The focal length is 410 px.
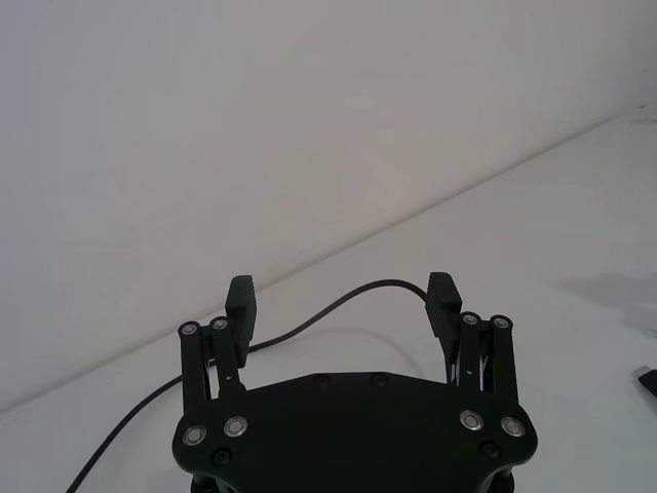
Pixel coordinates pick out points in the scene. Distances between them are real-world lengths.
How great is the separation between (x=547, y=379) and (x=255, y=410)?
0.816ft

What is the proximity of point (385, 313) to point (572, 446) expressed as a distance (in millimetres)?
180

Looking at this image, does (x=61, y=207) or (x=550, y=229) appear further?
(x=550, y=229)

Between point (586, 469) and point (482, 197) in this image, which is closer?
point (586, 469)

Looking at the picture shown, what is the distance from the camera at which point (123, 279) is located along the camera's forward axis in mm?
383

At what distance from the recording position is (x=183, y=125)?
14.38 inches

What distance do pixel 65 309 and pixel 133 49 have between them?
236 millimetres

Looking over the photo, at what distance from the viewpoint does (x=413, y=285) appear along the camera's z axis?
41.6 cm

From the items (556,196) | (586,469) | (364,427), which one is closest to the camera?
(364,427)

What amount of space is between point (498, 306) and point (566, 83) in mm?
455

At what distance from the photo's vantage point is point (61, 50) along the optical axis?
12.03 inches

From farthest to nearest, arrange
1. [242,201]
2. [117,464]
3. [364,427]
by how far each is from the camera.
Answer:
[242,201] → [117,464] → [364,427]

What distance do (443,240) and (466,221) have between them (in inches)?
2.00

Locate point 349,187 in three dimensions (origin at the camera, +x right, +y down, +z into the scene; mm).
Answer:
(26, -72, 477)

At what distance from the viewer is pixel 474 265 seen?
41.6 cm

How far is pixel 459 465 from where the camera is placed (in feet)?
0.303

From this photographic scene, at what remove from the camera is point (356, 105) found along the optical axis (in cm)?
44.6

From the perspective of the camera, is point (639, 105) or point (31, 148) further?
point (639, 105)

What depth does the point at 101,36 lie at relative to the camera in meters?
0.315

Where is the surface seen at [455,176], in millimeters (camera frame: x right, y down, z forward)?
(176, -99, 556)

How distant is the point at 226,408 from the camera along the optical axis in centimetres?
10.8

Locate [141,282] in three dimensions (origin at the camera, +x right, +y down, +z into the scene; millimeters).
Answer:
(-182, 34, 392)

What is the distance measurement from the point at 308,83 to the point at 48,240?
28.0 cm
